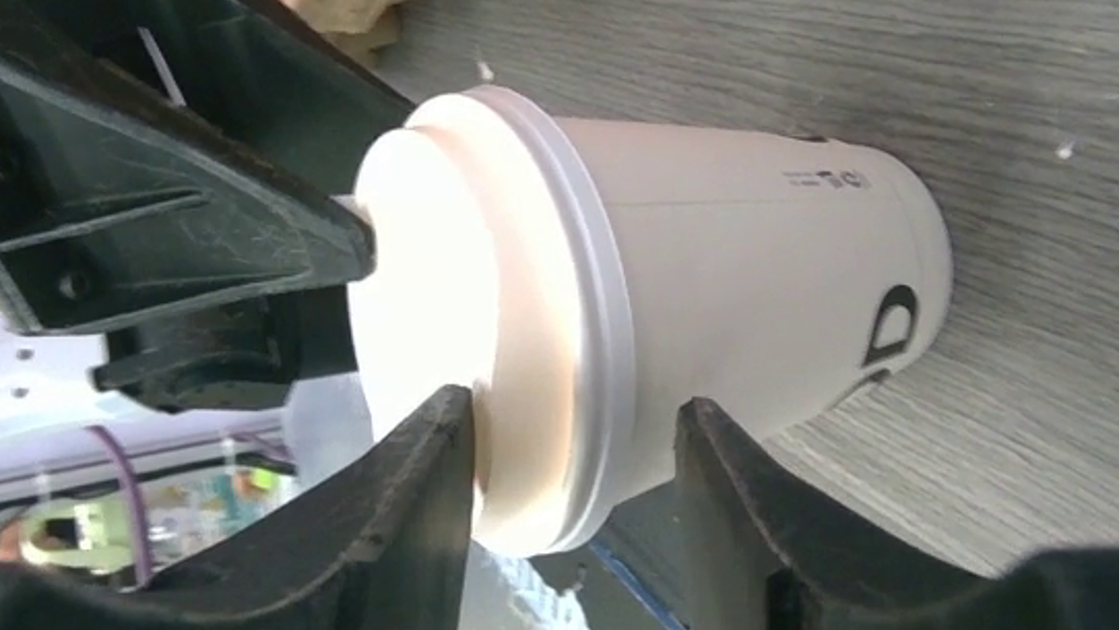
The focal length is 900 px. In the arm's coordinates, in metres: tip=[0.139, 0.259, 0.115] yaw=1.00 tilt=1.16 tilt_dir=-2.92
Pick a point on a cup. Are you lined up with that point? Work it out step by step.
Cup: pixel (721, 286)
Spot straight below the gripper: (781, 378)
Offset right in the picture ≈ 0.005 m (measured parallel to the ground, though from here the point appears left of the landing spot)
Offset up in the picture ≈ 0.020 m
Picture right, in the arm's axes = (cos(yaw), sin(yaw)) = (cos(1.00), sin(1.00)) = (0.540, 0.841)
Picture up, in the arm's axes = (-sin(yaw), cos(yaw)) = (-0.841, 0.540)
Move = offset right × picture right + offset up × picture up = 0.005 × (0.540, 0.841) + 0.020 × (-0.841, 0.540) = (-0.014, 0.015) m
Target = tip + move = (0.139, 0.259) + (-0.014, 0.015) = (0.125, 0.274) m
Length of the move = √((-0.014)² + 0.015²) = 0.021 m
Lined up (within 0.02 m)? 0.021 ≥ 0.02, so no
